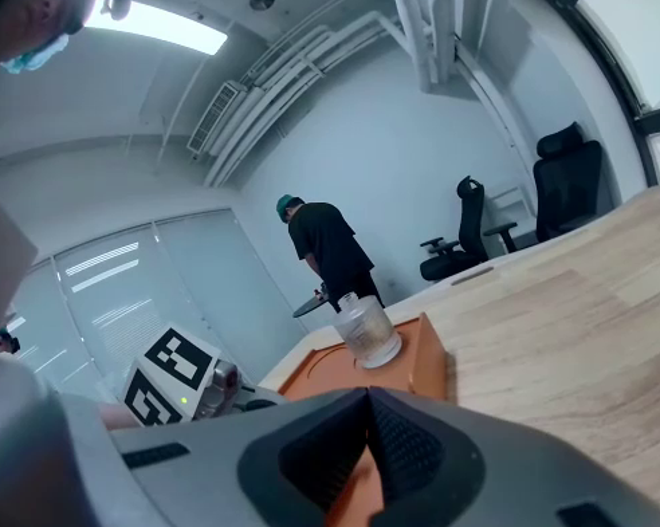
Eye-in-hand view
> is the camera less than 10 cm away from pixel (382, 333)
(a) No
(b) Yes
(a)
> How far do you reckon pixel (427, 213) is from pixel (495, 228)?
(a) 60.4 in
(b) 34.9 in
(b)
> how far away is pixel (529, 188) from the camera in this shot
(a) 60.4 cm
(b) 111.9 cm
(b)
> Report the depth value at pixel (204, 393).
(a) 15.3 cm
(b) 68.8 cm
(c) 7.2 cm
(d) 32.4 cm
(a)
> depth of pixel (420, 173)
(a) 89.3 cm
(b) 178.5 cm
(b)
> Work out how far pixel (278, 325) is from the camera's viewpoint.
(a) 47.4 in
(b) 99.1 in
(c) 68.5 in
(b)
